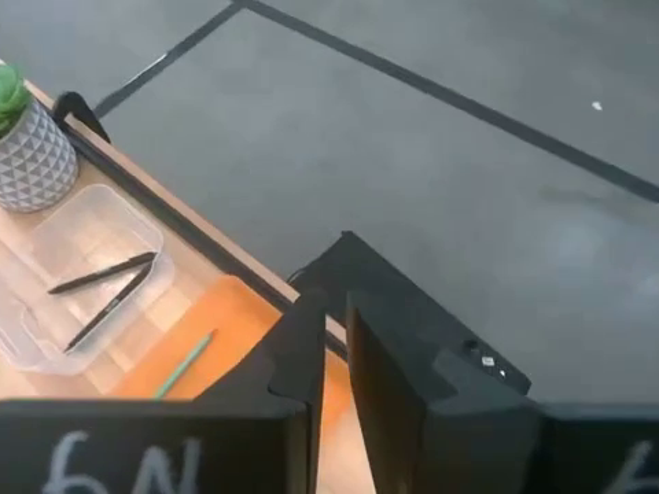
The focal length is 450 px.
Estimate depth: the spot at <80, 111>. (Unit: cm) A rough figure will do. 67 cm
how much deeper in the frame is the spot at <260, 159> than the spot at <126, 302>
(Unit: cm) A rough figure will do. 115 cm
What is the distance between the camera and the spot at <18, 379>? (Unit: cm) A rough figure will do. 48 cm
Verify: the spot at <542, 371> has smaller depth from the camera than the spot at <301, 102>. yep
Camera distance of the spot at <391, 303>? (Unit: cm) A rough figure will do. 87 cm
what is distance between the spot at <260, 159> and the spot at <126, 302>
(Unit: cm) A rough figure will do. 122 cm
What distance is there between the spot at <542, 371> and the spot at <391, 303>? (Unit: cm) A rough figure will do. 68 cm
